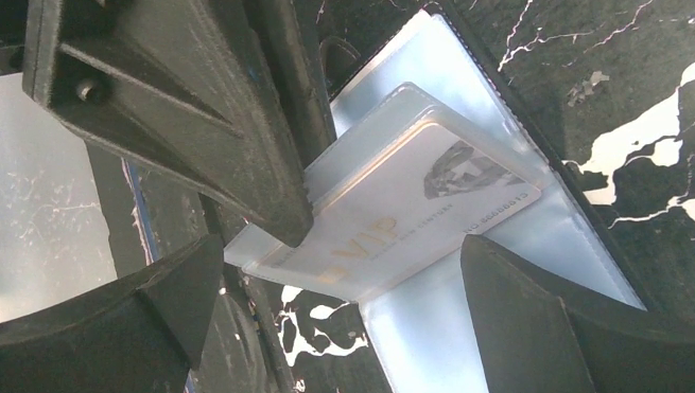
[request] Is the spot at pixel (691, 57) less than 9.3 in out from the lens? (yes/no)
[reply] Yes.
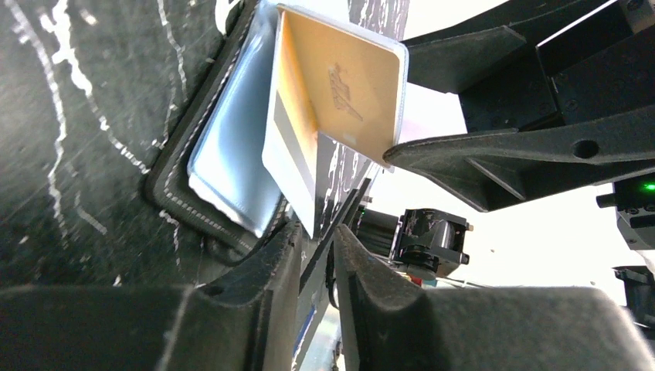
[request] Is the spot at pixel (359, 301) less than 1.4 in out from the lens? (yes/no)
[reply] No.
